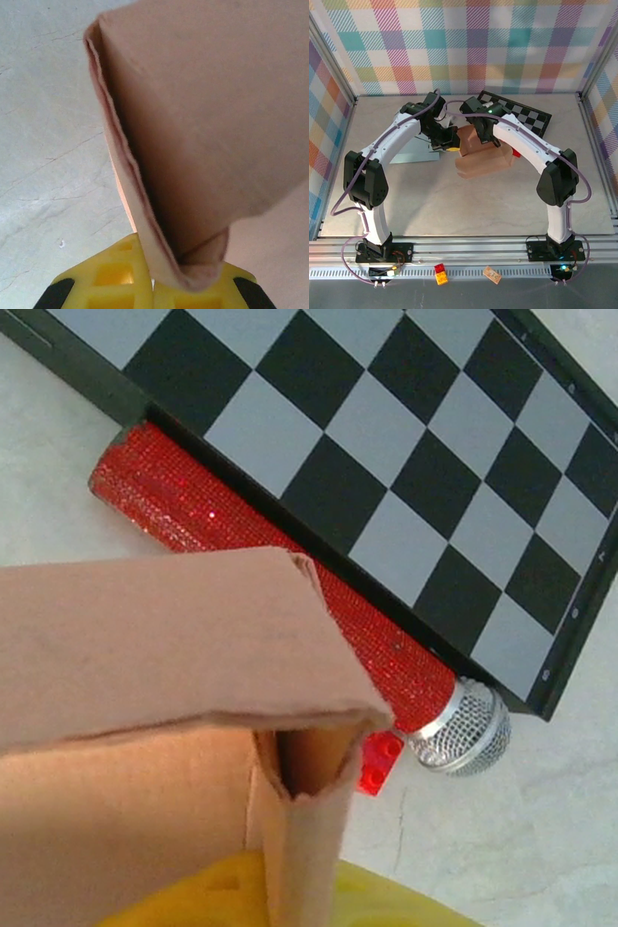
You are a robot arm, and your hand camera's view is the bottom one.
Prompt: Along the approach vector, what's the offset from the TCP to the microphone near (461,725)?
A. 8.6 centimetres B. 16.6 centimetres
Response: B

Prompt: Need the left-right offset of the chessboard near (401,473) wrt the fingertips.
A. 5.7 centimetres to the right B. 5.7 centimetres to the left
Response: A

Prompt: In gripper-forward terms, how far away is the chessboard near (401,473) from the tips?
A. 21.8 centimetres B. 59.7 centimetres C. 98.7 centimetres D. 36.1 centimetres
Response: A

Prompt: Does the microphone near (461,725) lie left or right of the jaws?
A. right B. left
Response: A

